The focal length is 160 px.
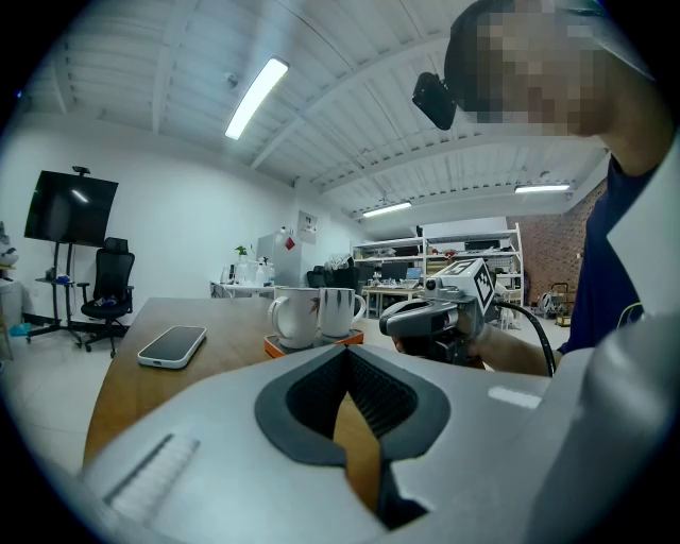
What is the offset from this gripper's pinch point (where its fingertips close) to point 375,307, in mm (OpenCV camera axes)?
(842, 942, 3828)

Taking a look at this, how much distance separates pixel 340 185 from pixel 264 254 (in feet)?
6.814

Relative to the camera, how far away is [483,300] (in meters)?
0.181

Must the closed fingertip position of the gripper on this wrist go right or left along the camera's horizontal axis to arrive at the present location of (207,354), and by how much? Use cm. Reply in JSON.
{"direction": "left", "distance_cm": 22.5}

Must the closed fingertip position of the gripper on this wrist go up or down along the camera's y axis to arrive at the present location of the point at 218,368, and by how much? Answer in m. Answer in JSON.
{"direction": "down", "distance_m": 0.087}

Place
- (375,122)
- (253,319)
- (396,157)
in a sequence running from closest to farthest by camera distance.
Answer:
1. (253,319)
2. (375,122)
3. (396,157)

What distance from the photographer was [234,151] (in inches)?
81.85

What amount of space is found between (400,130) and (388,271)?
271.9 cm

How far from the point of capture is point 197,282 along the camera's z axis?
5.794 feet

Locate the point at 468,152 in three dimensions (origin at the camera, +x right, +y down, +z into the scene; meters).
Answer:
(2.064, -1.900, 1.875)

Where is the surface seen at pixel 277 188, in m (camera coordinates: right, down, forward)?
(-1.241, -1.548, 2.809)

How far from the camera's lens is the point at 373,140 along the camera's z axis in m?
2.057

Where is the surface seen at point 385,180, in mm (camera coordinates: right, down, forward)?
(904, -1847, 3055)

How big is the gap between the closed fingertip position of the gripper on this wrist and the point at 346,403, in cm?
12.0

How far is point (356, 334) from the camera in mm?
315

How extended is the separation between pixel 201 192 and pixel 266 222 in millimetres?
1151

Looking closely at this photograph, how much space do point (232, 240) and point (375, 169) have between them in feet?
8.820

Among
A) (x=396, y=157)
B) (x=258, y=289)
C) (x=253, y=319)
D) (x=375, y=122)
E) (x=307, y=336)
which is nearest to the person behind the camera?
(x=307, y=336)

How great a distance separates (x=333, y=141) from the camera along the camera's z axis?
2031 millimetres

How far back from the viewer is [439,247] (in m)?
4.088

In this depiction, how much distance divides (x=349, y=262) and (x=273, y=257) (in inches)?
41.25

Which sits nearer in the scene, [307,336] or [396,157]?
[307,336]

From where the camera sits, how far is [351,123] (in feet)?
5.815

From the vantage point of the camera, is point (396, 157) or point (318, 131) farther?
point (396, 157)

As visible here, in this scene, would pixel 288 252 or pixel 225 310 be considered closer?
pixel 225 310

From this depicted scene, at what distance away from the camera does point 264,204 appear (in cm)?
259.0

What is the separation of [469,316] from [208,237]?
8.997ft
